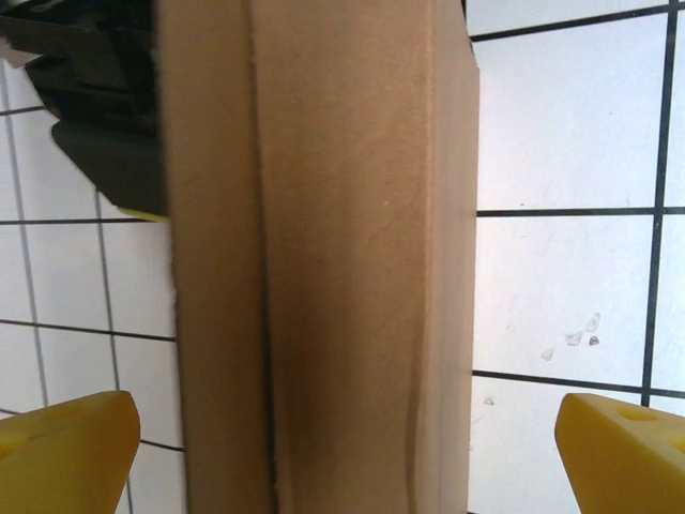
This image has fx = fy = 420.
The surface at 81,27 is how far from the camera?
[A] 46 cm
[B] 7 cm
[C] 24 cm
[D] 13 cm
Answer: D
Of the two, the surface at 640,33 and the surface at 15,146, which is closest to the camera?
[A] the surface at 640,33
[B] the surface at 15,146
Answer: A
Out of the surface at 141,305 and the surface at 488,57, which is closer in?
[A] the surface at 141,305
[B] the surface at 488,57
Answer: B
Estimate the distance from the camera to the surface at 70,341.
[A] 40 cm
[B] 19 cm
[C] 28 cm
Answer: A
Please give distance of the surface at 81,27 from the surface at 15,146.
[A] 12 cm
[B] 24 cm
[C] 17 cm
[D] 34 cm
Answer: D
